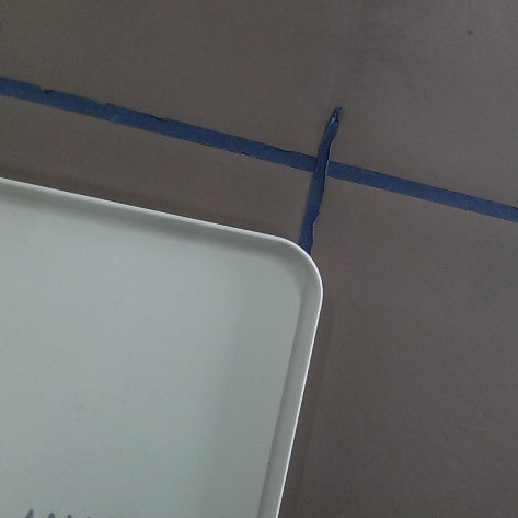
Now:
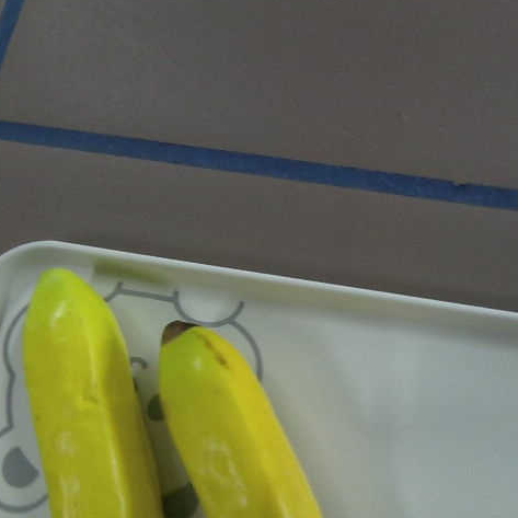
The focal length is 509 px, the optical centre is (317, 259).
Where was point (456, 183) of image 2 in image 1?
[42, 88]
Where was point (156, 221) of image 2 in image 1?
out of view
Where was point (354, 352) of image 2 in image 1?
out of view
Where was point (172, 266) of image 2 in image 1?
out of view
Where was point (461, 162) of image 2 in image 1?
[48, 72]
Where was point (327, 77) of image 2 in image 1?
out of view
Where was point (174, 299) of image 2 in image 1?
out of view
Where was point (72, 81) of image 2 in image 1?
out of view
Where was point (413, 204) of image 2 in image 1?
[5, 101]
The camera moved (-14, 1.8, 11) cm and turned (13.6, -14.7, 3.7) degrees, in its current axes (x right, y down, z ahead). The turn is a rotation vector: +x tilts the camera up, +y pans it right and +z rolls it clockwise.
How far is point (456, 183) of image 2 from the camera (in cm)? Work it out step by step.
In image 1: (42, 88)
Lens distortion: small
With the camera's turn undone = (42, 88) rotated by (-13.6, 14.7, -3.7) degrees = (196, 236)
Parallax in x = 196 - 456 = -260 px
Pixels from centre = 196 - 317 = -121 px
Depth = (focal length * move right - pixels from centre * move ahead) / parallax = (509 * (-14) - (-121) * 11) / (-260) = (-7126 - (-1331)) / (-260) = -5795 / (-260) = 22.3 cm
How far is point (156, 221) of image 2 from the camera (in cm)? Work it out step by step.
In image 1: out of view, so can't triangulate
Depth by eye: about 22.9 cm
